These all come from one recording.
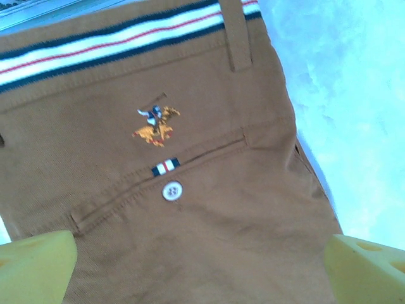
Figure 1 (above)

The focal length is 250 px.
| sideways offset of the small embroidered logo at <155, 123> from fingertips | left 4 cm |
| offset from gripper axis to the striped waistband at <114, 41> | left 7 cm and up 7 cm |
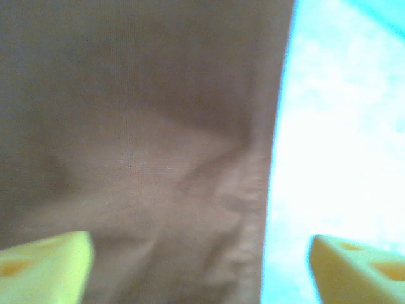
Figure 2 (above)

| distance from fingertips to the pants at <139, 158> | 7 cm |
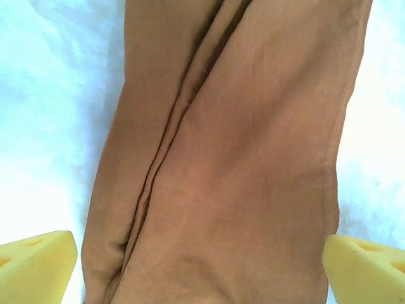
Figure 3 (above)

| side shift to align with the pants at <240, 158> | right 4 cm |
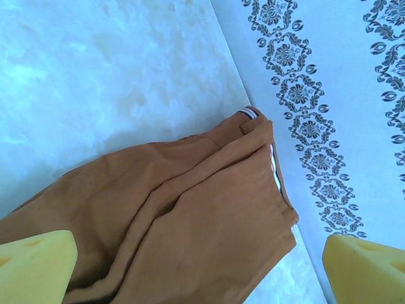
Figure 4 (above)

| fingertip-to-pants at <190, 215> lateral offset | left 1 cm |
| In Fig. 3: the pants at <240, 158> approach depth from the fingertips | 14 cm |
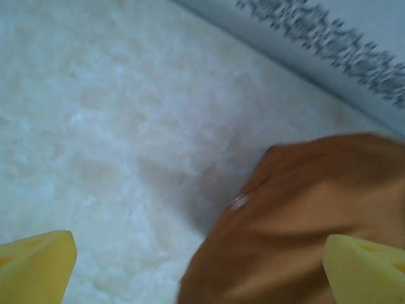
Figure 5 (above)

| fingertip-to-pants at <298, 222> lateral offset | right 8 cm |
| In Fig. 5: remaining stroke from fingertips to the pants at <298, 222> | 9 cm |
